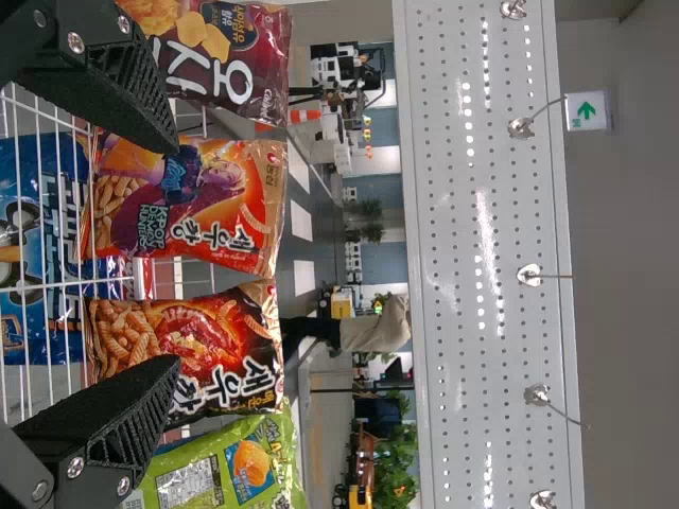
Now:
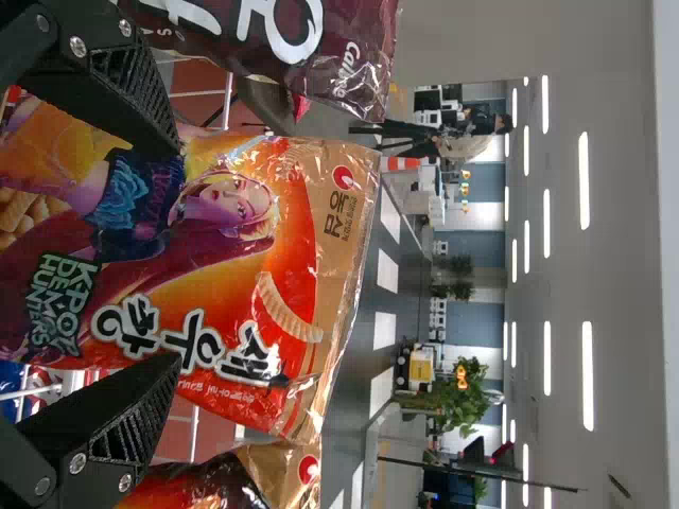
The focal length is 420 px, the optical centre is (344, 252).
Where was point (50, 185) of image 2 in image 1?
[136, 172]
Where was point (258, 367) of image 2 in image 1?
[245, 244]
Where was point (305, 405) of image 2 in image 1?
[266, 260]
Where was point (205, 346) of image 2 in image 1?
[221, 237]
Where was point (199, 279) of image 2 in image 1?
[215, 208]
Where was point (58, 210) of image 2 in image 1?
[143, 184]
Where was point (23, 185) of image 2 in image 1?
[122, 173]
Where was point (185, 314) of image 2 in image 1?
[211, 224]
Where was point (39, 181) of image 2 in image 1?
[130, 171]
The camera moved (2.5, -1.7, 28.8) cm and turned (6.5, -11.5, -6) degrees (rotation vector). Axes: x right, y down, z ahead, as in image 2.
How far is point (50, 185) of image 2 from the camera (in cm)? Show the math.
Match in image 1: (136, 172)
Lens distortion: small
Corrected for the turn = (136, 172) rotated by (-6.5, 11.5, 6) degrees = (241, 209)
Disparity in x = 241 - 50 = 191 px
Pixels from centre = 241 - 344 = -103 px
Depth = (focal length * move right - pixels from centre * move ahead) / disparity = (420 * 2.5 - (-103) * 28.8) / 191 = (1050 - (-2966.4)) / 191 = 4016.4 / 191 = 21.0 cm
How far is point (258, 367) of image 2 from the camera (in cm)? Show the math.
Match in image 1: (245, 244)
Lens distortion: small
Corrected for the turn = (245, 244) rotated by (-6.5, 11.5, 6) degrees = (330, 286)
Disparity in y = 286 - 367 = -81 px
Pixels from centre = 286 - 252 = 34 px
Depth = (focal length * move down - pixels from centre * move ahead) / disparity = (420 * (-1.7) - 34 * 28.8) / (-81) = (-714 - 979.2) / (-81) = -1693.2 / (-81) = 20.9 cm
